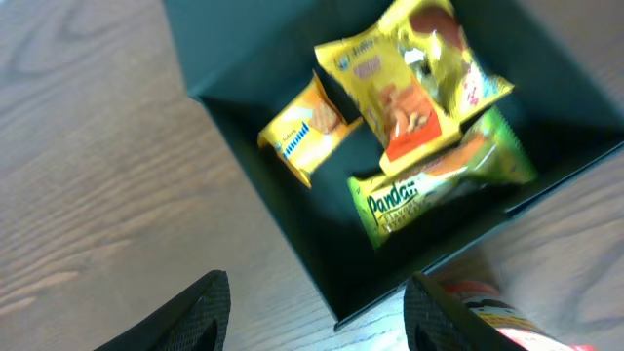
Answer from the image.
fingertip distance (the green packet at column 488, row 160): 7 inches.
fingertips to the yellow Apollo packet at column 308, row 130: 7 inches.
